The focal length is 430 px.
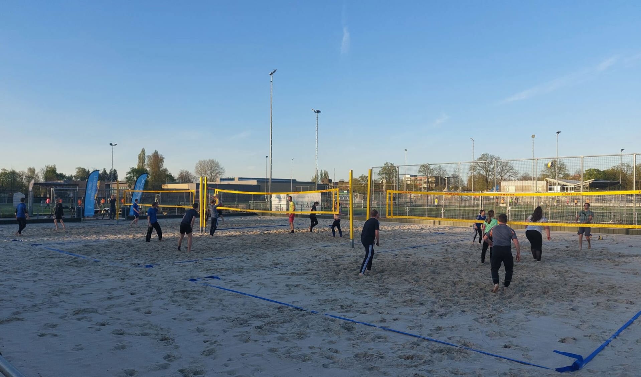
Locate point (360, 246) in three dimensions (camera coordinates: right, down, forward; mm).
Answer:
(1290, 1839, 13586)

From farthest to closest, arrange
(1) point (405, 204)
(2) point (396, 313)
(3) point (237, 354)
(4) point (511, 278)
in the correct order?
1. (1) point (405, 204)
2. (4) point (511, 278)
3. (2) point (396, 313)
4. (3) point (237, 354)

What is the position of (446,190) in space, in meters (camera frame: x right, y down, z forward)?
(6.49, 0.08, 21.86)

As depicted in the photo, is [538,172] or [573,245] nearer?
[573,245]

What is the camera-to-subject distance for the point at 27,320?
551cm

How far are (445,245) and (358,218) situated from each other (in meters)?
13.3

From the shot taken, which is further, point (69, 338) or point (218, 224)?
point (218, 224)

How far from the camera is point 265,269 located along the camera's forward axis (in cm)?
952

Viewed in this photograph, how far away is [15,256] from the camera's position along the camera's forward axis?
36.4 ft

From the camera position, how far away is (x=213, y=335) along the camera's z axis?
5.04 m

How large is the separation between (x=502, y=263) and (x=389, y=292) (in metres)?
4.72

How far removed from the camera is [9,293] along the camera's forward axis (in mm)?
6949

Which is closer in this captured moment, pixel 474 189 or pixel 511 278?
pixel 511 278

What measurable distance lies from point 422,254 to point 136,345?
28.6 feet

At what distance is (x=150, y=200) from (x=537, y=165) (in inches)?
1107

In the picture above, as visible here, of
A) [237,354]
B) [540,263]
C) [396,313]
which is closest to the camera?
[237,354]

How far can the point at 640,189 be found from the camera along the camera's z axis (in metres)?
16.8

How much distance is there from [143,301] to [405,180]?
1829 cm

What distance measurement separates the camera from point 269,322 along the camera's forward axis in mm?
5562

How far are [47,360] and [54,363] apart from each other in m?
0.14

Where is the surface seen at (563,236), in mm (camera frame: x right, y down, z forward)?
(9732, 1937, 17078)

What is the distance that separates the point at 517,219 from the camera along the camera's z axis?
20.3 metres

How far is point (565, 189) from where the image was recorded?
18562 millimetres
